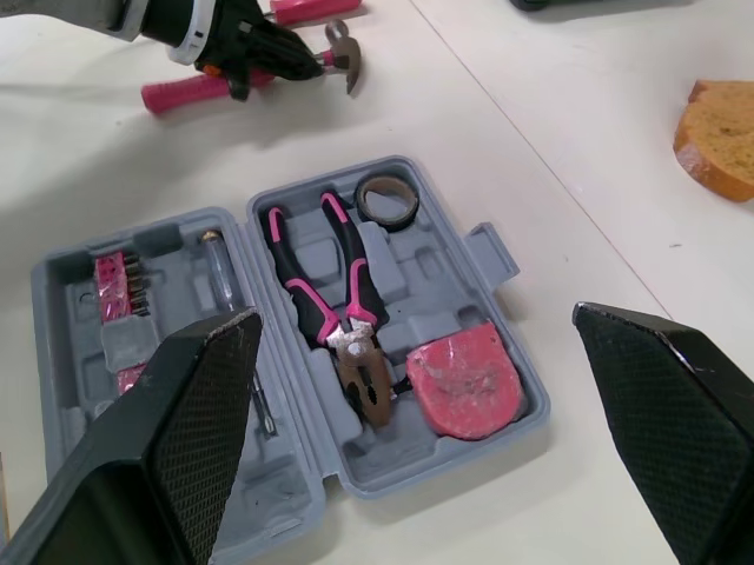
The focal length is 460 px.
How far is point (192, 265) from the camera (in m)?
0.284
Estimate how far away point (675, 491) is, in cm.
7.0
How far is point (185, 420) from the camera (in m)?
0.064
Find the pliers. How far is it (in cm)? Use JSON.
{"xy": [362, 370], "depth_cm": 25.4}
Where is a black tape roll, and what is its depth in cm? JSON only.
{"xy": [385, 185], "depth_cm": 32.0}
